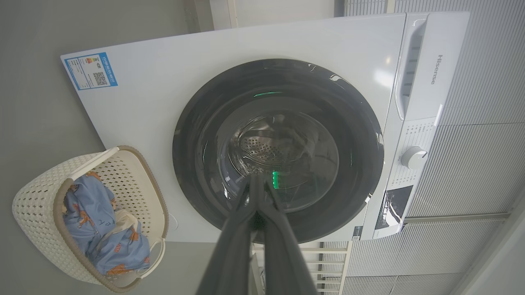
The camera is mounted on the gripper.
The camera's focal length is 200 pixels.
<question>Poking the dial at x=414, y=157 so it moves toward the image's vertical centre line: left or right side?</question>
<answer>right</answer>
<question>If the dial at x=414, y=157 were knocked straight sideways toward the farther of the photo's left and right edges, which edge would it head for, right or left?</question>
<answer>left</answer>
